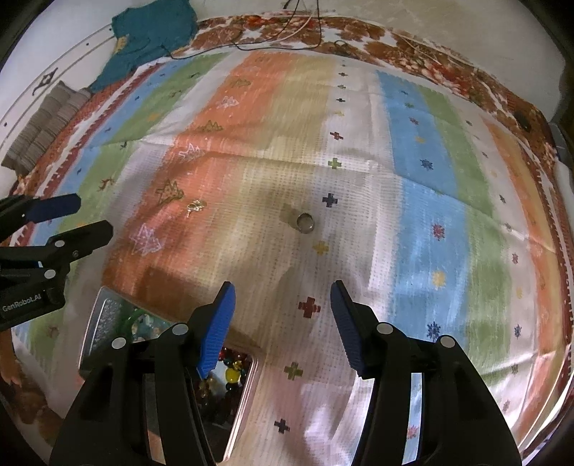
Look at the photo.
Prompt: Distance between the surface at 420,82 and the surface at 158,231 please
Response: Around 66.2 cm, point to point.

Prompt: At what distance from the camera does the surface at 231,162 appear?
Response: 25.8 cm from the camera.

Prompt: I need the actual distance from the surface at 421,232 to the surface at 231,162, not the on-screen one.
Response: Estimated: 24.1 cm.

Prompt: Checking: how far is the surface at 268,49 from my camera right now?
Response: Maybe 43.3 cm.

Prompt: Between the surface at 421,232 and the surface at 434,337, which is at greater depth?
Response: The surface at 421,232 is the farther one.

